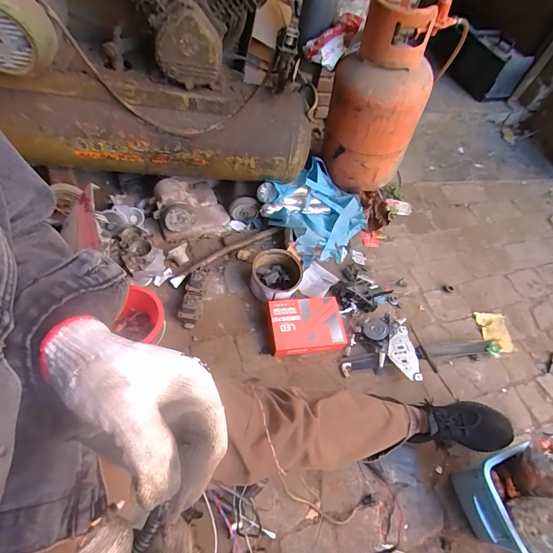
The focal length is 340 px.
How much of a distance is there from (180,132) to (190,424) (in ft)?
2.90

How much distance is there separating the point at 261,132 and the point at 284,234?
1.048 ft

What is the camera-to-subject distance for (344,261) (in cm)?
117.5

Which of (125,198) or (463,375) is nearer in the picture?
(463,375)

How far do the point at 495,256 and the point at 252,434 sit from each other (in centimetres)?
121.3

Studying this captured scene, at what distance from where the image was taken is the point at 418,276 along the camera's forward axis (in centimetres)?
118.5

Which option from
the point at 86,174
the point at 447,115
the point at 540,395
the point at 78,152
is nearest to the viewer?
the point at 78,152

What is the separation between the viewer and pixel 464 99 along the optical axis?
1775 mm

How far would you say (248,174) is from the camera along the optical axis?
3.494ft

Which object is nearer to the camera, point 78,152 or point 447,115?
point 78,152

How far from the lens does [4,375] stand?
0.18 m

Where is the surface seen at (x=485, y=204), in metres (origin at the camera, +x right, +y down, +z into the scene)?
(0.938, -0.324, 1.520)

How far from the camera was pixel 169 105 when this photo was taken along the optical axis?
89.2 centimetres

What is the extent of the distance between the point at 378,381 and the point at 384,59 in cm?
92.3

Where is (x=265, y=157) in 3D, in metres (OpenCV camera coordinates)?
(-0.034, -0.360, 1.030)

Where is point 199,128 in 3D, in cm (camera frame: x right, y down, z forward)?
(-21.5, -41.0, 94.0)

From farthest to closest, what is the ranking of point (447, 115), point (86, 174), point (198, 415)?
point (447, 115) > point (86, 174) > point (198, 415)

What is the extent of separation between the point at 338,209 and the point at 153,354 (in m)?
1.07

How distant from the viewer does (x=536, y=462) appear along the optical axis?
66.9cm

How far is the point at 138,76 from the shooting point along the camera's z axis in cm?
84.5

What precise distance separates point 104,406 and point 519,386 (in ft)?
3.93

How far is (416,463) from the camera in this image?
0.84 metres

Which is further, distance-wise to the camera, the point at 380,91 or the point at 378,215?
the point at 378,215
